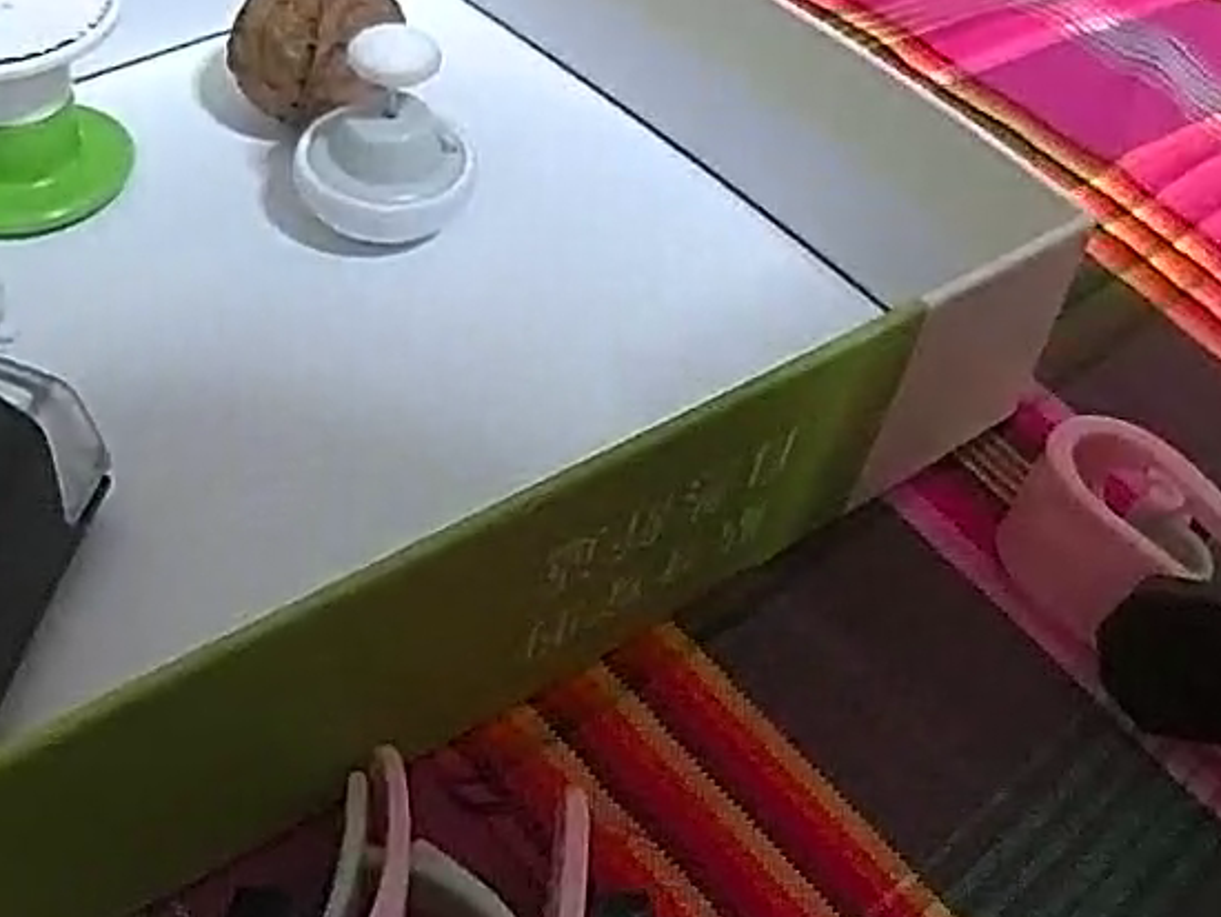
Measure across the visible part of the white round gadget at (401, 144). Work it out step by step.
Physical size ≈ 2.2 cm
Edge pixels: (339, 109), (472, 185)
Apparent size = √((472 − 339)² + (185 − 109)²) = 153 px
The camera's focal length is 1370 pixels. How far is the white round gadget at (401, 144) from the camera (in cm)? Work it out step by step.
Depth = focal length × physical size / apparent size = 1370 × 2.2 / 153 = 19.7 cm
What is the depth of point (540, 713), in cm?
14.7
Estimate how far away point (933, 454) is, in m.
0.167
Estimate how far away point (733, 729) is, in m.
0.147
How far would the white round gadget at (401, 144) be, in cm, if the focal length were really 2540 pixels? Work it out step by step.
Depth = focal length × physical size / apparent size = 2540 × 2.2 / 153 = 36.5 cm
